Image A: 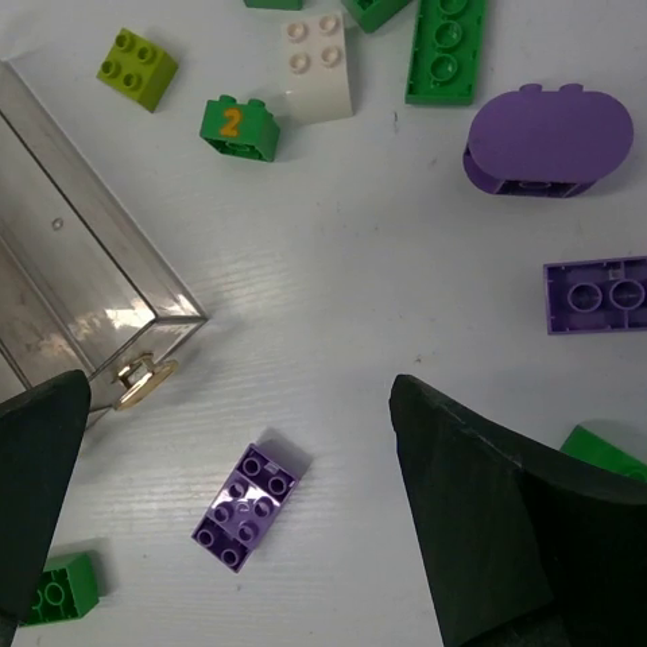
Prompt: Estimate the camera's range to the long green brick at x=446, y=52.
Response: 255 millimeters.

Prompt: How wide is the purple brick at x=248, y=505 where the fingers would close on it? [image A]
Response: 32 millimeters.

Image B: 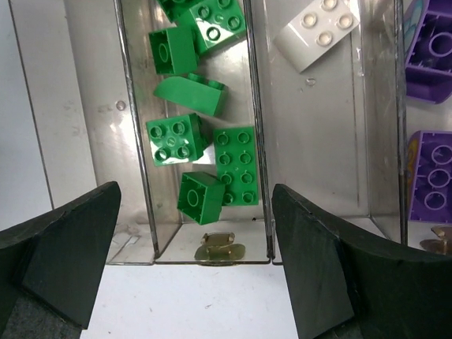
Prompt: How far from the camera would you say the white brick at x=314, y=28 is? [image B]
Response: 206 millimeters.

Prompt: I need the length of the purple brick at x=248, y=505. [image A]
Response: 63 millimeters.

